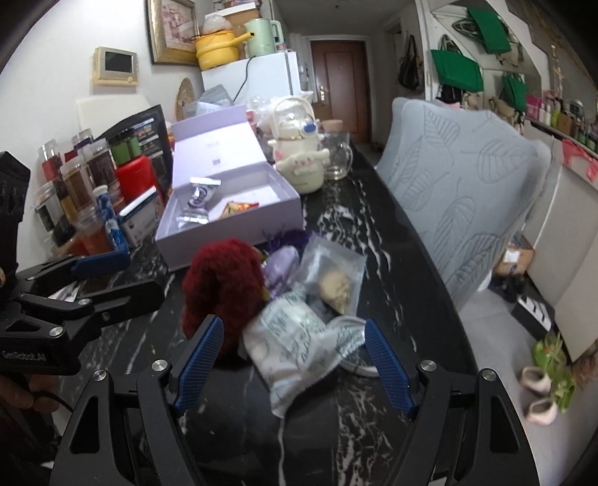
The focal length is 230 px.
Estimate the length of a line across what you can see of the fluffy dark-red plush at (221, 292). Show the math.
True size ≈ 7.0 cm
Edges: (186, 272), (258, 314)
Apparent size = sqrt((258 - 186)^2 + (314 - 272)^2) = 83 px
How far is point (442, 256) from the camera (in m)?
0.345
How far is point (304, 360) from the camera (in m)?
0.149
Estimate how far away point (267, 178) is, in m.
0.507
